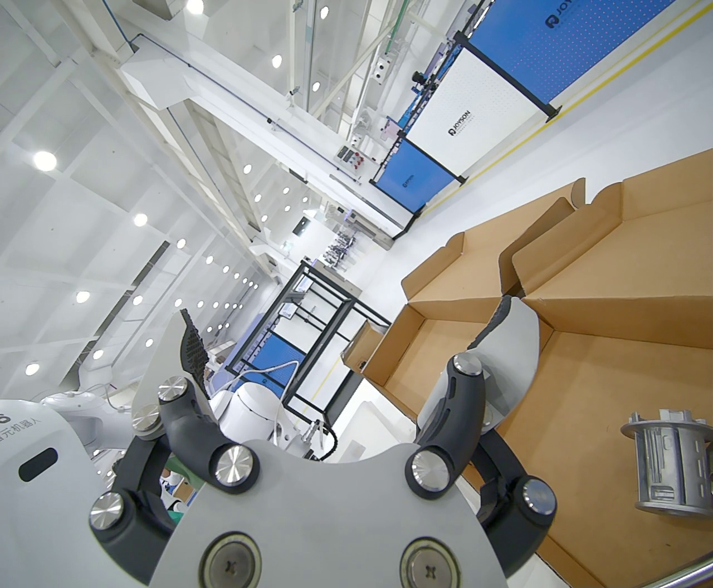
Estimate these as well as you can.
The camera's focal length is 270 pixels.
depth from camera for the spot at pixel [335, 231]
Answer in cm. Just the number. 487
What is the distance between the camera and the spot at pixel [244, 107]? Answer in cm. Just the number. 273
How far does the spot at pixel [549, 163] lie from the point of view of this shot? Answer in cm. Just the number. 197
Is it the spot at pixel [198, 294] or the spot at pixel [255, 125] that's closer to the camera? spot at pixel [255, 125]
